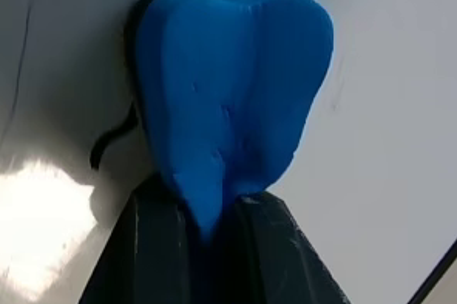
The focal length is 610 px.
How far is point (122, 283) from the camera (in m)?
0.095
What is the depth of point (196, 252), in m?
0.113
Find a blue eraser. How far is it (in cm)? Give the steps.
Location: (232, 91)
Opposite edges: (143, 120), (309, 107)
Apparent size = √((309 − 143)² + (120 − 107)²) = 167 px
True size ≈ 3.0 cm
Depth = focal length × true size / apparent size = 610 × 3.0 / 167 = 11.0 cm
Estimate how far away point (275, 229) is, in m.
0.102
